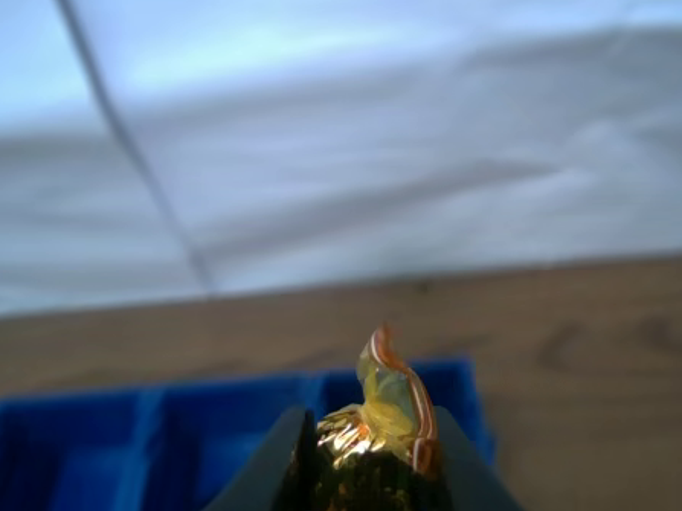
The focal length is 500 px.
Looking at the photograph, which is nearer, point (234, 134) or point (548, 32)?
point (548, 32)

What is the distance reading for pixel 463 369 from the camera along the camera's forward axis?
30.1cm

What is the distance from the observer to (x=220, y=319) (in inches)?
17.54

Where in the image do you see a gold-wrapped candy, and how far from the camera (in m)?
[379,420], 0.086 m

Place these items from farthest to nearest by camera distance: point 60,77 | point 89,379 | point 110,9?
point 89,379
point 60,77
point 110,9

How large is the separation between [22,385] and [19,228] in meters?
0.138

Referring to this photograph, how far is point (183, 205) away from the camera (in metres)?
0.359

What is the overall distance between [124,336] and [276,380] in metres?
0.200

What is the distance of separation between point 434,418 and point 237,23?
9.59 inches

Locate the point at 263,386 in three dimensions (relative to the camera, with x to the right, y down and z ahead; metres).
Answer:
(-0.047, 0.081, 0.312)

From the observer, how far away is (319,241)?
0.396m

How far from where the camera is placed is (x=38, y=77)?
0.926 ft

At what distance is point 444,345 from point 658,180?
0.677ft

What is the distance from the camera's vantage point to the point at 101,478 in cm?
35.8

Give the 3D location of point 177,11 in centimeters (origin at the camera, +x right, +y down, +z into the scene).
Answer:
(-8.3, -12.4, 25.9)

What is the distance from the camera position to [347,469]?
81 millimetres

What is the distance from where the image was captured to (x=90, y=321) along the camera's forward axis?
0.461m

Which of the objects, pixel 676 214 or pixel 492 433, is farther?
pixel 676 214
